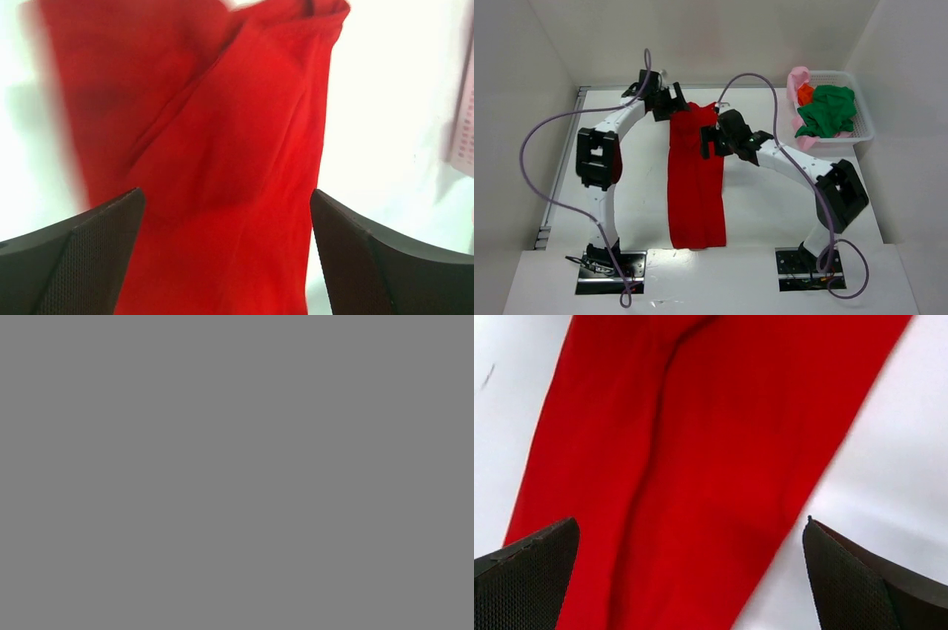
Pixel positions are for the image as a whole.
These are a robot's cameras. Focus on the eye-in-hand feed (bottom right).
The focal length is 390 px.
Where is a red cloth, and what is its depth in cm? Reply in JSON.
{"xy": [706, 442], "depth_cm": 26.1}
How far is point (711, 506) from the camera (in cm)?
26.3
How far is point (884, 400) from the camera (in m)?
0.238
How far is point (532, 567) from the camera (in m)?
0.113
